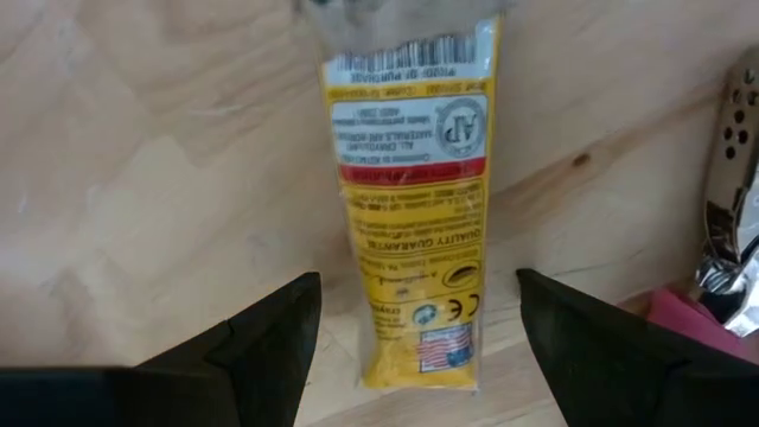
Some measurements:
Operator: Width of the yellow packet seen at column 406, row 202 greater than 2cm?
Robot: Yes
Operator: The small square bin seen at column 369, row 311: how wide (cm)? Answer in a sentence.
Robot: This photo doesn't show any small square bin.
